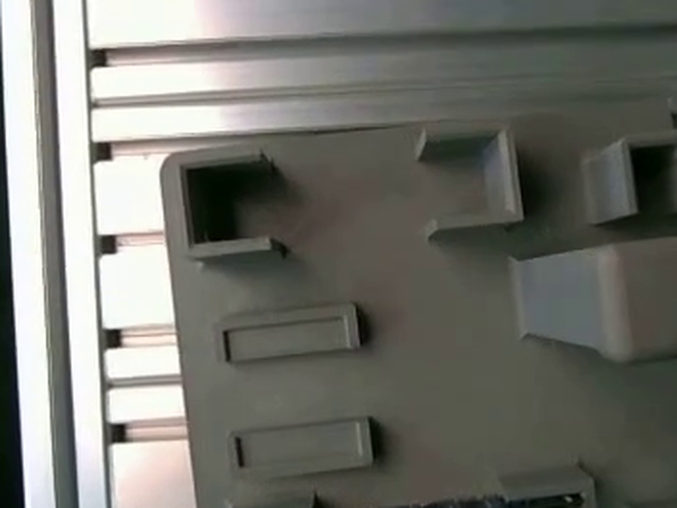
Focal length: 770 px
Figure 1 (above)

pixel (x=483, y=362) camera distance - 12.3 in
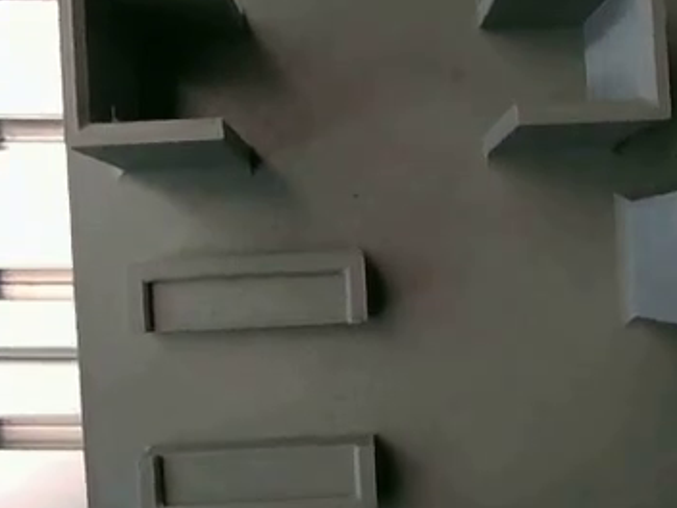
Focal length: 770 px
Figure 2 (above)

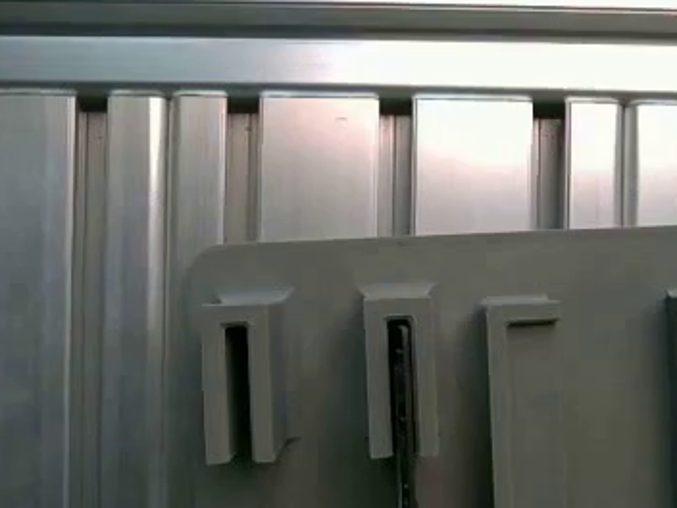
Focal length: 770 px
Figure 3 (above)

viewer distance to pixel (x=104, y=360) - 7.8 in
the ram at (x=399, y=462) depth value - 6.9 in
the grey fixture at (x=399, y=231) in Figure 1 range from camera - 12.4 in
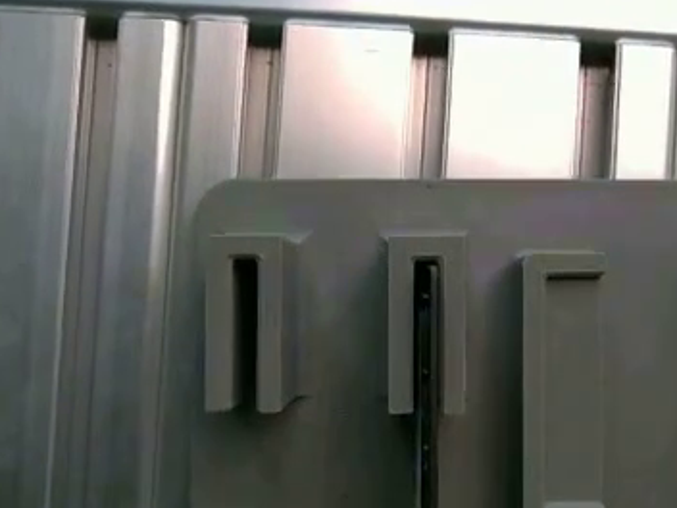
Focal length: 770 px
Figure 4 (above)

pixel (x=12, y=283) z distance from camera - 7.3 in
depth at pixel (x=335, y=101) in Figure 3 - 7.8 in
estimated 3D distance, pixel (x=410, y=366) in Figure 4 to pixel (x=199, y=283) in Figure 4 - 2.2 in
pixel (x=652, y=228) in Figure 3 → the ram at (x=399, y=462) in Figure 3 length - 3.4 in
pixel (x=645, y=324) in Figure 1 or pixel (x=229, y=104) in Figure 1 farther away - Pixel (x=229, y=104) in Figure 1
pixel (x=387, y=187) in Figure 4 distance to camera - 6.9 in
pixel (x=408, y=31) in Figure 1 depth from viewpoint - 12.9 in
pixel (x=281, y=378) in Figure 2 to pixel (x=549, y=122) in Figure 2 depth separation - 1.6 in
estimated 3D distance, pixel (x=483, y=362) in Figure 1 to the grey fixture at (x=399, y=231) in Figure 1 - 2.5 in
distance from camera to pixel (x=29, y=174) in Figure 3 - 7.9 in
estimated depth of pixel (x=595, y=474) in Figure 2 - 7.6 in
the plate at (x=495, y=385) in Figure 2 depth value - 7.7 in
